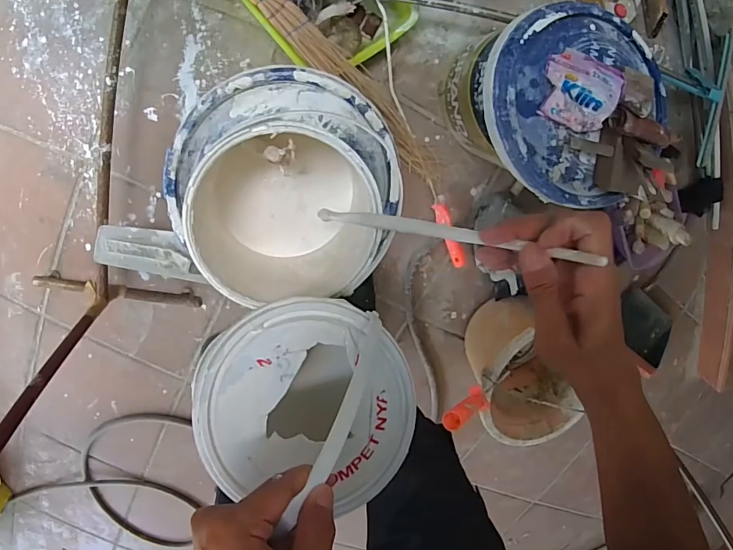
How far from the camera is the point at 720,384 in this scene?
3.947 ft

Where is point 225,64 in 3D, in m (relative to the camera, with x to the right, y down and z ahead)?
(-0.264, -0.419, 0.848)

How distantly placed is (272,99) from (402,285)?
581mm

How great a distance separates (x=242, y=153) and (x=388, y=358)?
309mm

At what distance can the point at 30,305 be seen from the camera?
937 millimetres

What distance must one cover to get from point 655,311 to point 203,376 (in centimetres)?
126.7

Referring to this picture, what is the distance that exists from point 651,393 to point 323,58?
1380 millimetres

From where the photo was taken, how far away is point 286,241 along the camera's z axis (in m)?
0.589

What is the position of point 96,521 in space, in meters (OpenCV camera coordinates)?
(-0.858, 0.803, 1.222)

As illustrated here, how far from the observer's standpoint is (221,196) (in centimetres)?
55.2

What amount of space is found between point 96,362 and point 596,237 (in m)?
1.133

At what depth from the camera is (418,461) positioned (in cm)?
63.2

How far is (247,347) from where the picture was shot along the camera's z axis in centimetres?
34.6

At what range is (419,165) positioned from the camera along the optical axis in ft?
3.017

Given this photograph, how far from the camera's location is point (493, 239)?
29.9 centimetres

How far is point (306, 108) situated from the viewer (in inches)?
22.40

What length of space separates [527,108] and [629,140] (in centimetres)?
15.4

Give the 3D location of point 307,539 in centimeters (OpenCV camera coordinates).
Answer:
(-2.7, 13.7, 22.0)
